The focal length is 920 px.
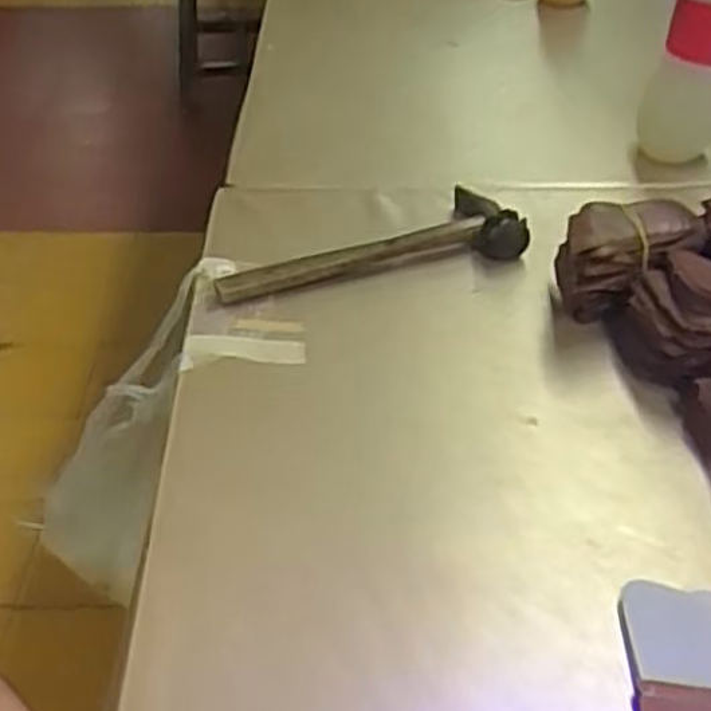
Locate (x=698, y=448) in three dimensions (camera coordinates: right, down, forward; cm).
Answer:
(21.6, 5.9, 57.4)

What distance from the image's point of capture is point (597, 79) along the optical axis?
129.9 cm

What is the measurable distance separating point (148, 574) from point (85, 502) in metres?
0.24

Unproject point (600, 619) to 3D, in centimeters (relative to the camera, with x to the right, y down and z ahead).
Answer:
(12.7, 13.7, 47.3)

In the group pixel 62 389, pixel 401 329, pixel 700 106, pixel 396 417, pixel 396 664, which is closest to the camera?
pixel 396 664

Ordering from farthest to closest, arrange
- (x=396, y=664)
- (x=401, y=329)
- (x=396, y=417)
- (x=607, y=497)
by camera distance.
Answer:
(x=401, y=329), (x=396, y=417), (x=607, y=497), (x=396, y=664)

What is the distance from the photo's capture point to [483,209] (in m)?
0.74

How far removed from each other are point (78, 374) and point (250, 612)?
1.22m

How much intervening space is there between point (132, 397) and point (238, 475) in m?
0.13

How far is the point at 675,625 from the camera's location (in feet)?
1.52

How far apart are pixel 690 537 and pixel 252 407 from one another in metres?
0.28

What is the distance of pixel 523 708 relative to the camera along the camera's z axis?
0.44 metres

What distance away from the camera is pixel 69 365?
1.63 m

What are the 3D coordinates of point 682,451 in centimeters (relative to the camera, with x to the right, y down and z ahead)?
(20.4, 6.0, 56.9)

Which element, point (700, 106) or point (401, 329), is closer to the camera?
point (401, 329)

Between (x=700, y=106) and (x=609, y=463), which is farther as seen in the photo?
(x=700, y=106)

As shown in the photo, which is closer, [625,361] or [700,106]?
[625,361]

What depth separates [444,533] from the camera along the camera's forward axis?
20.69 inches

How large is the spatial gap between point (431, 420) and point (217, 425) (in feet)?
0.45

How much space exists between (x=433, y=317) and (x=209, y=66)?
6.492 feet

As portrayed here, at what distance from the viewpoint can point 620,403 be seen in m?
0.60

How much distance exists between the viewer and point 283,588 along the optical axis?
513 mm

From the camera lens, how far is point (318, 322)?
66.4 cm
